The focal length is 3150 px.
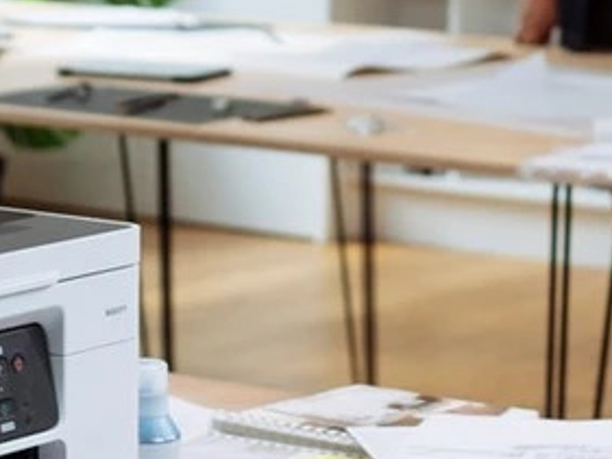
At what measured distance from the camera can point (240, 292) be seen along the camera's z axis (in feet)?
22.3

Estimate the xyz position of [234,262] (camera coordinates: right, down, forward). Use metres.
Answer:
(-0.16, 0.07, 7.17)

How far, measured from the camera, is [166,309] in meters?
5.42

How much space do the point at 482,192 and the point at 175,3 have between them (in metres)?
0.90

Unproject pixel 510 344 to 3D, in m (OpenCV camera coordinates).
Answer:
(0.40, 0.23, 6.23)

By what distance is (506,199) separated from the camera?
7.18 meters

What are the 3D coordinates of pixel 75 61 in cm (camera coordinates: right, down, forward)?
(-35, -26, 479)

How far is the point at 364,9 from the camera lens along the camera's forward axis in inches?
289

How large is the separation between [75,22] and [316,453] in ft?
10.3

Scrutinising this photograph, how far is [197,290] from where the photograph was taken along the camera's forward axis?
6823 millimetres

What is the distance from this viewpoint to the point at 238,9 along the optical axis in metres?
7.37

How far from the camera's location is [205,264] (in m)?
7.14

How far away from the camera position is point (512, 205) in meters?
7.17

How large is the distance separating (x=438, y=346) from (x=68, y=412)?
13.7 feet

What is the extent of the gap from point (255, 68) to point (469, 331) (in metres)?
1.67

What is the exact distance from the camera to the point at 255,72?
4.75 m

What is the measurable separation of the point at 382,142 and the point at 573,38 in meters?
1.09
